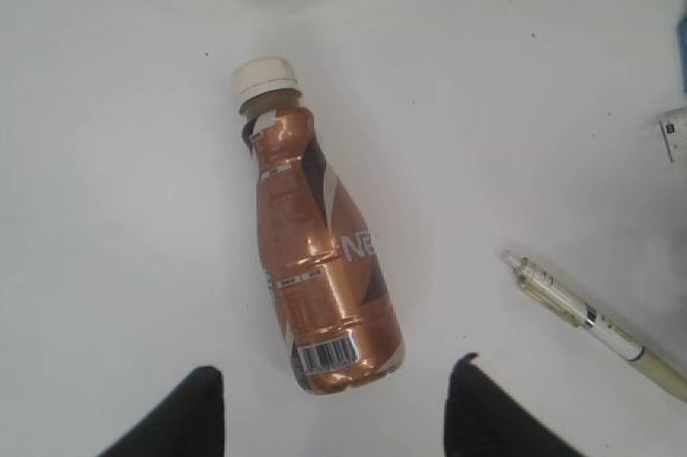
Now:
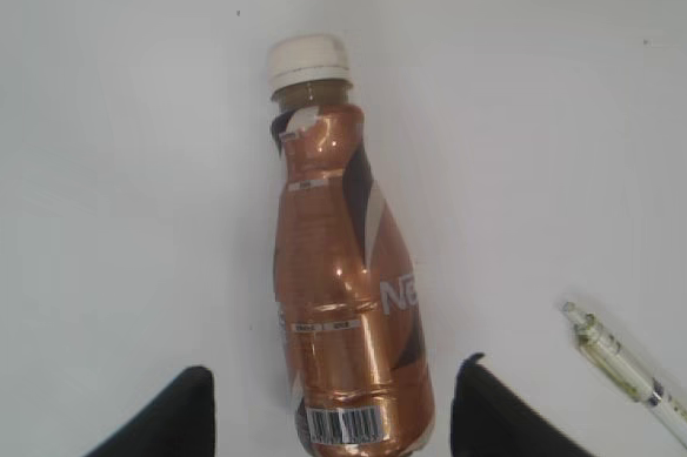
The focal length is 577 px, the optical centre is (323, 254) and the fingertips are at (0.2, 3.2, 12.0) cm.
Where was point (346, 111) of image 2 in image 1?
[298, 111]
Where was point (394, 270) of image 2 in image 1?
[351, 228]
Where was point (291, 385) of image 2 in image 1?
[283, 336]
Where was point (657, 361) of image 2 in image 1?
[584, 285]
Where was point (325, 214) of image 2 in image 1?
[291, 190]
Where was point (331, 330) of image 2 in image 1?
[307, 279]
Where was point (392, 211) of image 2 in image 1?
[344, 185]
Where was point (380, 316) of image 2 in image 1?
[344, 263]
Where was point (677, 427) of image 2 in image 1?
[613, 342]
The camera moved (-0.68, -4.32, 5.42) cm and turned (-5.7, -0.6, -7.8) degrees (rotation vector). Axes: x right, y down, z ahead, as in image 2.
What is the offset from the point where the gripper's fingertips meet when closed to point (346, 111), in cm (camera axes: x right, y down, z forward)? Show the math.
Same point in image 1: (298, 111)
Lens distortion: small
With the camera's turn undone = (298, 111) rotated by (5.7, 0.6, 7.8) degrees = (328, 47)
Parallax in y = 47 - 111 = -64 px
Pixels from centre = 47 - 254 = -207 px
Depth = (focal length * move down - pixels from centre * move ahead) / parallax = (577 * (-4.32) - (-207) * 5.42) / (-64) = (-2492.64 - (-1121.94)) / (-64) = -1370.7 / (-64) = 21.4 cm
Right of the camera = (x - centre x) * depth / focal length = (346 - 323) * 21.4 / 577 = 0.9 cm
Down from the camera = (y - centre y) * depth / focal length = (111 - 254) * 21.4 / 577 = -5.3 cm
Offset = (right, down, depth) - fingertips = (0.9, -5.3, 21.4) - (0.2, 3.2, 12.0) = (0.7, -8.5, 9.4) cm
Between the fingers? no
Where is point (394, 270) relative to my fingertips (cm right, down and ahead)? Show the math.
Same point in image 1: (351, 228)
Lens distortion: small
With the camera's turn undone = (351, 228) rotated by (5.7, 0.6, 7.8) degrees = (365, 175)
Parallax in y = 175 - 270 = -95 px
Pixels from centre = 175 - 254 = -79 px
Depth = (focal length * move down - pixels from centre * move ahead) / parallax = (577 * (-4.32) - (-79) * 5.42) / (-95) = (-2492.64 - (-428.18)) / (-95) = -2064.46 / (-95) = 21.7 cm
Right of the camera = (x - centre x) * depth / focal length = (394 - 323) * 21.7 / 577 = 2.7 cm
Down from the camera = (y - centre y) * depth / focal length = (270 - 254) * 21.7 / 577 = 0.6 cm
Offset = (right, down, depth) - fingertips = (2.7, 0.6, 21.7) - (0.2, 3.2, 12.0) = (2.5, -2.6, 9.7) cm
Between the fingers? no
